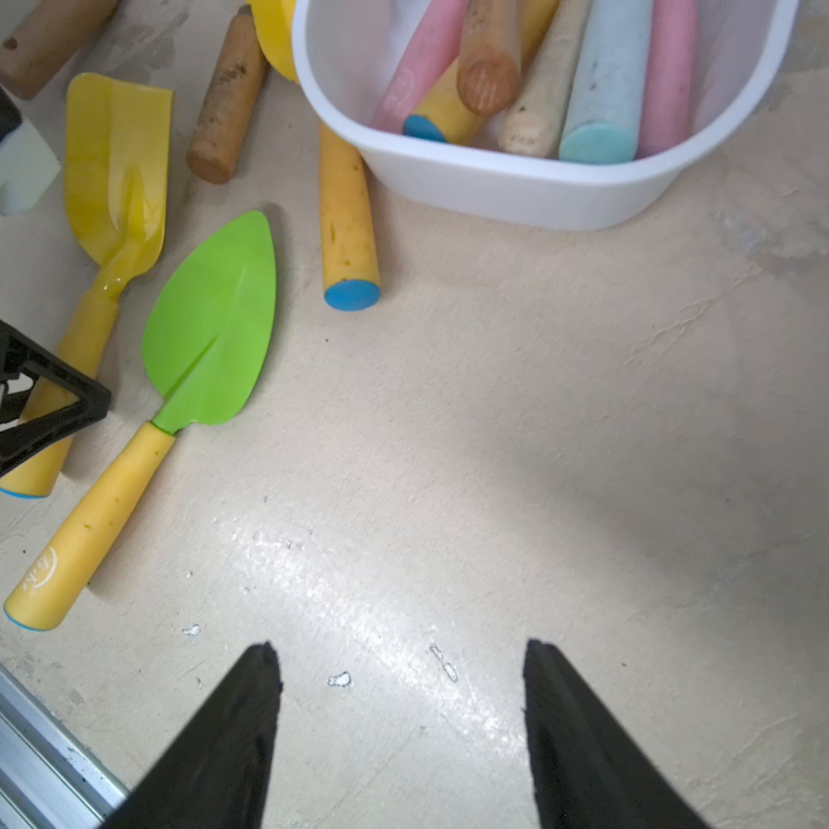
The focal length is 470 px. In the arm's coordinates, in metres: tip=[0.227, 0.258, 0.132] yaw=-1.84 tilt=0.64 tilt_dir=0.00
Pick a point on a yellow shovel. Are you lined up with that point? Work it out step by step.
Yellow shovel: pixel (118, 116)
Going straight down, the gripper lands at: (451, 572)
Gap right in the image ≈ -0.170 m
Gap up in the image ≈ 0.213 m
Image right, in the arm's axes = (cos(yaw), sin(yaw)) = (cos(-1.84), sin(-1.84)) = (-0.266, -0.964)
Image up, in the arm's axes = (-sin(yaw), cos(yaw)) = (0.964, -0.266)
Move = gap right × image right + gap up × image up = -0.170 × (-0.266, -0.964) + 0.213 × (0.964, -0.266) = (0.251, 0.107) m
New position = tip + move = (0.227, 0.258) + (0.251, 0.107) = (0.478, 0.365) m
Distance to move = √(0.251² + 0.107²) = 0.273 m
Lined up (within 0.02 m)? 0.273 ≥ 0.02, so no
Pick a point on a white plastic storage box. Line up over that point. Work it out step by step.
White plastic storage box: pixel (348, 39)
Going straight down, the gripper lands at: (451, 572)
Gap right in the image ≈ -0.039 m
Gap up in the image ≈ 0.211 m
Image right, in the arm's axes = (cos(yaw), sin(yaw)) = (cos(-1.84), sin(-1.84)) = (-0.266, -0.964)
Image up, in the arm's axes = (-sin(yaw), cos(yaw)) = (0.964, -0.266)
Move = gap right × image right + gap up × image up = -0.039 × (-0.266, -0.964) + 0.211 × (0.964, -0.266) = (0.214, -0.019) m
New position = tip + move = (0.227, 0.258) + (0.214, -0.019) = (0.441, 0.239) m
Distance to move = √(0.214² + (-0.019)²) = 0.215 m
Lined up before moving (within 0.02 m)? 0.215 ≥ 0.02, so no
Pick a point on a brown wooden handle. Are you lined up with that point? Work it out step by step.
Brown wooden handle: pixel (49, 36)
Going straight down, the gripper lands at: (451, 572)
Gap right in the image ≈ -0.218 m
Gap up in the image ≈ 0.264 m
Image right, in the arm's axes = (cos(yaw), sin(yaw)) = (cos(-1.84), sin(-1.84)) = (-0.266, -0.964)
Image up, in the arm's axes = (-sin(yaw), cos(yaw)) = (0.964, -0.266)
Move = gap right × image right + gap up × image up = -0.218 × (-0.266, -0.964) + 0.264 × (0.964, -0.266) = (0.312, 0.140) m
New position = tip + move = (0.227, 0.258) + (0.312, 0.140) = (0.539, 0.398) m
Distance to move = √(0.312² + 0.140²) = 0.342 m
Lined up (within 0.02 m)? 0.342 ≥ 0.02, so no
